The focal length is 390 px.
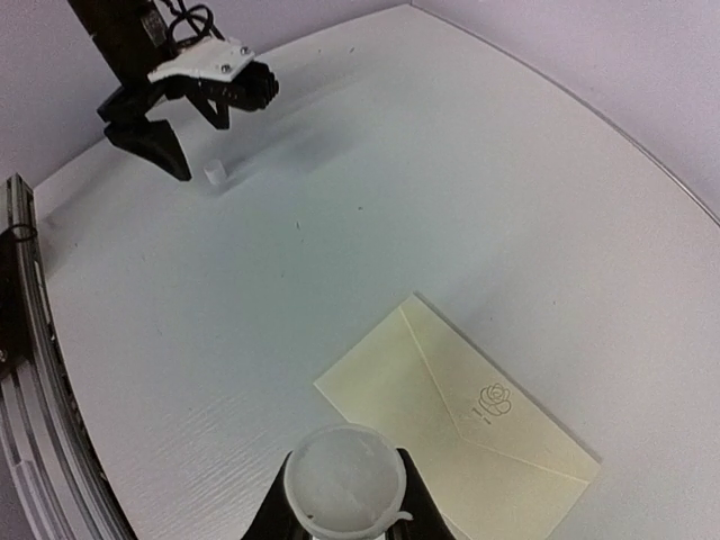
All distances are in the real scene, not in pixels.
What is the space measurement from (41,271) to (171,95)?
0.274m

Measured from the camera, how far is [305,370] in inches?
11.63

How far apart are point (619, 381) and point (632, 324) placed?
6.1 centimetres

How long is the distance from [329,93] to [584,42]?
37.7 centimetres

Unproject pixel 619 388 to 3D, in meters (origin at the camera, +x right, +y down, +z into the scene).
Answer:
(0.232, 0.102, 0.271)

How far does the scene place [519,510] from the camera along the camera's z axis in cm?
23.3

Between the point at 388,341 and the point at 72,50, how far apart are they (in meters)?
0.507

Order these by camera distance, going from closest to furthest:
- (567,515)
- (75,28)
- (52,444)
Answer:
(567,515)
(52,444)
(75,28)

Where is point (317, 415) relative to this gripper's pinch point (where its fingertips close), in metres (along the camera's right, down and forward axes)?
(-0.025, 0.057, 0.185)

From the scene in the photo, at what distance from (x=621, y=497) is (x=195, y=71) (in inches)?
18.50

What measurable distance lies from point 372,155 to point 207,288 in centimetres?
21.9

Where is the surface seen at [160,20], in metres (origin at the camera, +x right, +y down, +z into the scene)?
(-0.147, -0.192, 0.230)

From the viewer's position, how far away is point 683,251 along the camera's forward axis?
0.332 meters

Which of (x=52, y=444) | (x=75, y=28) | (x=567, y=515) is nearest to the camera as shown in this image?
(x=567, y=515)

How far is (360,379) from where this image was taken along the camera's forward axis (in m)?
0.291

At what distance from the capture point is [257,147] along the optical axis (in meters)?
0.417

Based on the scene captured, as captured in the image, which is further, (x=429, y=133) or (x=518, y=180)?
(x=429, y=133)

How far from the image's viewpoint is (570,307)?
31.0cm

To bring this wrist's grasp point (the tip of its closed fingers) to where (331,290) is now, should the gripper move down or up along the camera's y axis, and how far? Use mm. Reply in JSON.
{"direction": "up", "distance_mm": 35}

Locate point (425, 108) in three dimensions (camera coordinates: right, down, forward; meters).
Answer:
(0.091, -0.200, 0.442)

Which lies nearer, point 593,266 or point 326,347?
point 326,347

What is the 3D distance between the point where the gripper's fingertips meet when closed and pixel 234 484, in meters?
0.213

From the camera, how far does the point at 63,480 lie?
0.775 ft

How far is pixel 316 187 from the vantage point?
384mm

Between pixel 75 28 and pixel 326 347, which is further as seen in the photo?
pixel 75 28

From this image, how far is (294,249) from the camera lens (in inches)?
13.78

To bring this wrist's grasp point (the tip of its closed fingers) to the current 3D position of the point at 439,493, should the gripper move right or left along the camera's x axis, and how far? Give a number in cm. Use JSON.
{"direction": "right", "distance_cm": 6.4}
